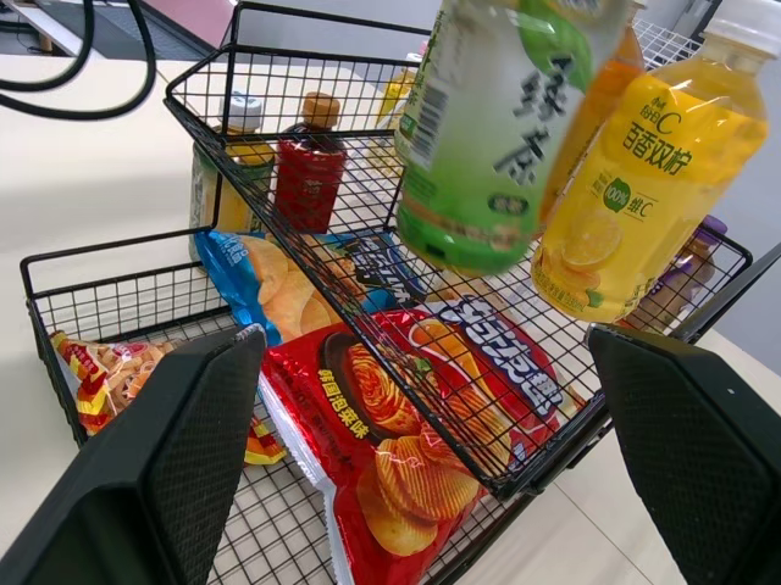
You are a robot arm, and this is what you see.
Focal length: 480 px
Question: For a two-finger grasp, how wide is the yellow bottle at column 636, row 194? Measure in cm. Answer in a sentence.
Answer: The yellow bottle at column 636, row 194 has a width of 6.0 centimetres.

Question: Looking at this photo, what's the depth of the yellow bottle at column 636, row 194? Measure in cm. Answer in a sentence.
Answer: Measured from the camera, the yellow bottle at column 636, row 194 is 20.8 centimetres away.

